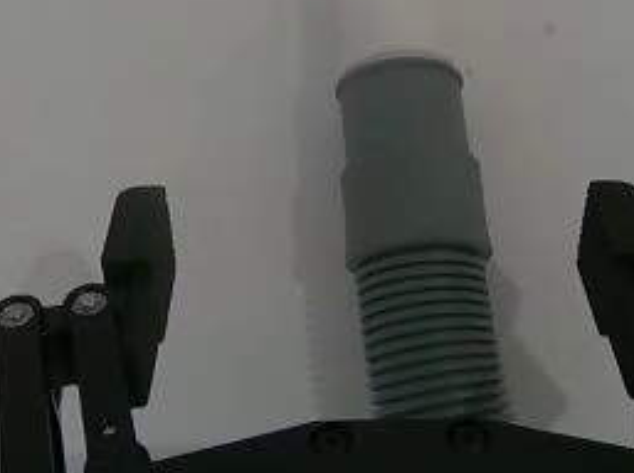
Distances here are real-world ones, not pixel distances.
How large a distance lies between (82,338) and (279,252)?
6.4cm

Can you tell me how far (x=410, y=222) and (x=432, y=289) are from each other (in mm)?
12

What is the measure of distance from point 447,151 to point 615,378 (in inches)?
2.11

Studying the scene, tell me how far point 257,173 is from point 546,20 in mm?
72

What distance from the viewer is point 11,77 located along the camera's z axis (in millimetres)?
220

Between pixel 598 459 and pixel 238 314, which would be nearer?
pixel 598 459

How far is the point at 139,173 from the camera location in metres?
0.209

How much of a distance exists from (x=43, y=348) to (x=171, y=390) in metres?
0.054

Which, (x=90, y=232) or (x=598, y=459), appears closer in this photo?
(x=598, y=459)

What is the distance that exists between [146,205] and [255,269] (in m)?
0.042

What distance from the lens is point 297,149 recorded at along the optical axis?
0.207 meters

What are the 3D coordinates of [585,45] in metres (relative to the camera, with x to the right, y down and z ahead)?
(0.059, -0.042, 0.207)

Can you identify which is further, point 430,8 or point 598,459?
point 430,8

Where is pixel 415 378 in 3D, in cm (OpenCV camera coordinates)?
(1.7, 2.3, 16.6)

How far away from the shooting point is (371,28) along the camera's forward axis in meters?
0.213

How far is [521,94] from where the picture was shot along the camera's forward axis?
0.205m

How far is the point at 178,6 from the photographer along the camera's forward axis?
221 mm

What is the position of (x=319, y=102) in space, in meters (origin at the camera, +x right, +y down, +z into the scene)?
(0.001, -0.029, 0.210)

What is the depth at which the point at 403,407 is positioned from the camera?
16.7cm

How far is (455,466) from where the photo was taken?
4.18 inches

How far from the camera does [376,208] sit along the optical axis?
17.5 cm
